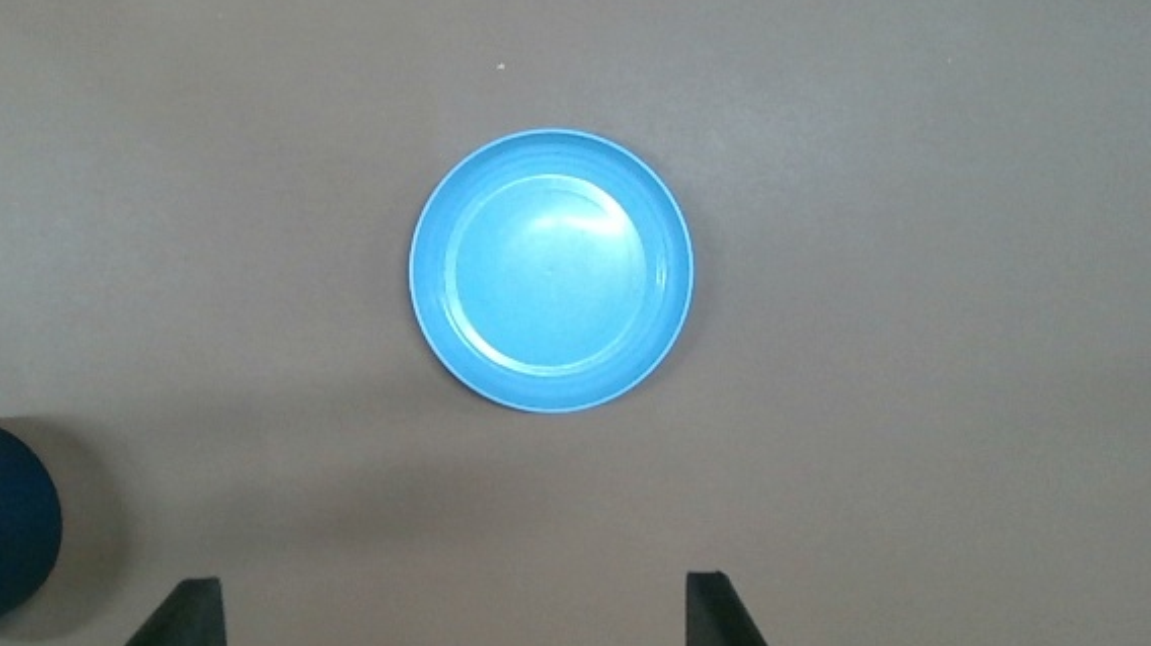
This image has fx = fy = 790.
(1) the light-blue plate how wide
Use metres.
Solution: 0.196
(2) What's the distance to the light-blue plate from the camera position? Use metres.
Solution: 0.558
